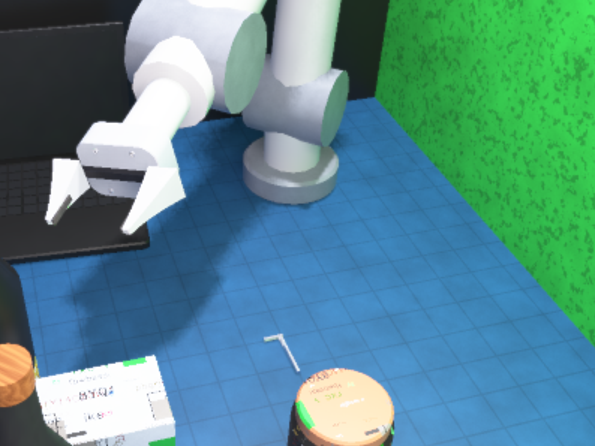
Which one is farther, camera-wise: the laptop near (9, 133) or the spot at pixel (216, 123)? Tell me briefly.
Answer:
The spot at pixel (216, 123) lies farther out.
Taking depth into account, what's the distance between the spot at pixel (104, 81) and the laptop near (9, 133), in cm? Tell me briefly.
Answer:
Around 14.5 cm.
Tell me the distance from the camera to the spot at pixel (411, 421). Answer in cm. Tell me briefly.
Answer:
78.4 cm or so.
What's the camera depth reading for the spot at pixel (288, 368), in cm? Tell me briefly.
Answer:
The camera is 82.1 cm from the spot at pixel (288, 368).
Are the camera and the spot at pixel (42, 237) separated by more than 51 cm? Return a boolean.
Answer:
True
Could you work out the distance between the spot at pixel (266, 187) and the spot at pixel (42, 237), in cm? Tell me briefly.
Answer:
I'd say 28.9 cm.
